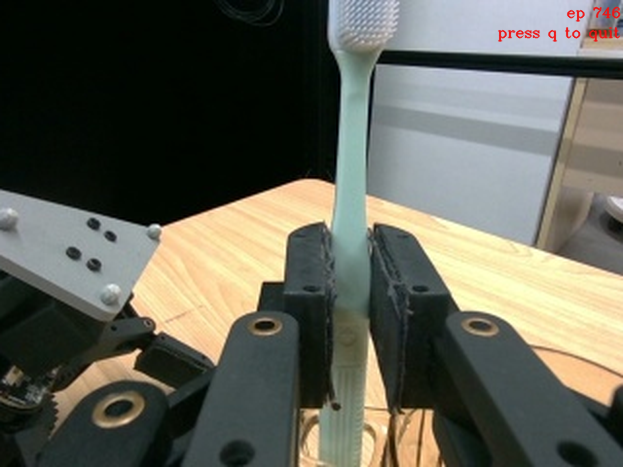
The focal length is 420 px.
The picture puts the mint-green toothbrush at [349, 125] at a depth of 0.10 metres.
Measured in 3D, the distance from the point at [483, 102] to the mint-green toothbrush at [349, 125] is 1.47 metres.
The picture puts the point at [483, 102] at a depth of 1.39 metres.
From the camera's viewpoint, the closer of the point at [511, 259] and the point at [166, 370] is the point at [166, 370].
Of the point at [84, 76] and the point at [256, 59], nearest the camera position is the point at [84, 76].
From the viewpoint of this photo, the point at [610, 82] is 1.16 metres away.
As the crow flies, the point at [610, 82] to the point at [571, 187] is 0.34 metres.
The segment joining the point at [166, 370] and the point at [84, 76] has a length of 1.16 metres.
